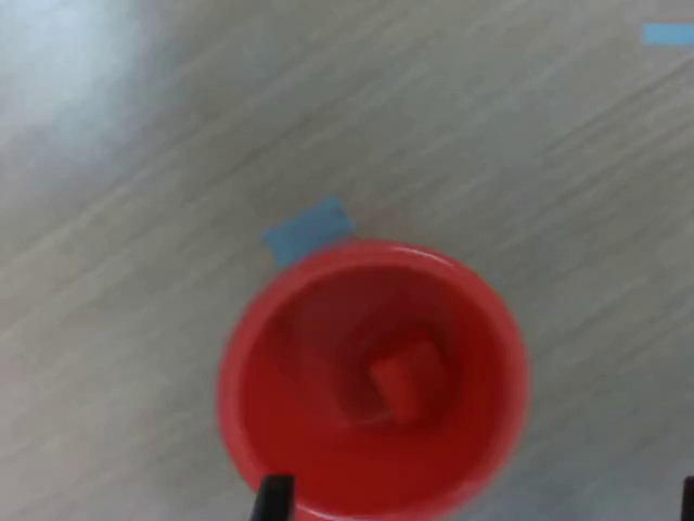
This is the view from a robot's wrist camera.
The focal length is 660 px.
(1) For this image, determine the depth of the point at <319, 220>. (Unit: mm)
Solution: Its depth is about 266mm.
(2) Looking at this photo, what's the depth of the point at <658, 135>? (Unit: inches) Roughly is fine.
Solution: Roughly 11in.
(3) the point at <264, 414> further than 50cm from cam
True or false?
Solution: false
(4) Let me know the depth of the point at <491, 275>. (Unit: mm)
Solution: 275mm, roughly.
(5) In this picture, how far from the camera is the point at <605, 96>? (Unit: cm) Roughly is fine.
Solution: Roughly 26cm.
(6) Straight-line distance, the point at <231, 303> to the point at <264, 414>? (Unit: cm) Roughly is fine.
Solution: It's about 6cm.
